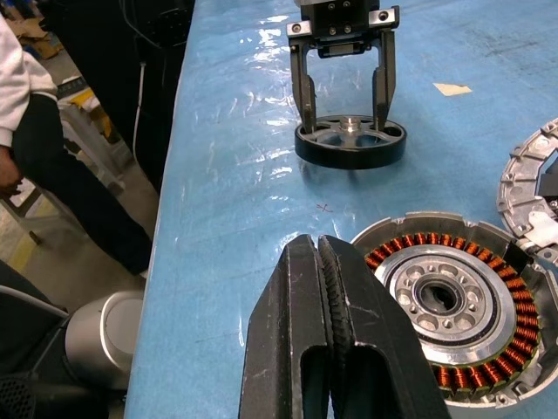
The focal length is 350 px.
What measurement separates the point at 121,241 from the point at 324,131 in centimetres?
103.9

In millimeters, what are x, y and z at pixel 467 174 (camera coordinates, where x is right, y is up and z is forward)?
(136, 27, 237)

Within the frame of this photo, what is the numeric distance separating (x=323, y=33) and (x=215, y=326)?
196 mm

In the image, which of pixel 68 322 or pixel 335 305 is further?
pixel 68 322

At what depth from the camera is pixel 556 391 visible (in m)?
0.14

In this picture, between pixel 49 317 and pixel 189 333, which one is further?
pixel 49 317

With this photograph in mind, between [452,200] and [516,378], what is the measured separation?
4.72 inches

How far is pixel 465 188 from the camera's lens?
0.747ft

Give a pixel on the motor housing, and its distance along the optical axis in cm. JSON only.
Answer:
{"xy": [410, 222], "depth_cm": 18.1}

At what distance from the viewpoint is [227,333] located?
18.9 cm

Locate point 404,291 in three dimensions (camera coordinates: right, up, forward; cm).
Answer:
(6.0, -3.6, 15.7)

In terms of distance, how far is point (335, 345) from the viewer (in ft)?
0.21

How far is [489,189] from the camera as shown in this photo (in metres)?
0.22

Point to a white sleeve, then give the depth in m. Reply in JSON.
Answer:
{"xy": [16, 82], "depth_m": 0.997}

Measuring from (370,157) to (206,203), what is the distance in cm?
12.8

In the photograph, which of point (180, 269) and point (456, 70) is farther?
point (456, 70)

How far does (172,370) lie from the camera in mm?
181

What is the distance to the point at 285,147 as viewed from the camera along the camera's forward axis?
0.990 feet

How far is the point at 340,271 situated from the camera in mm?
77
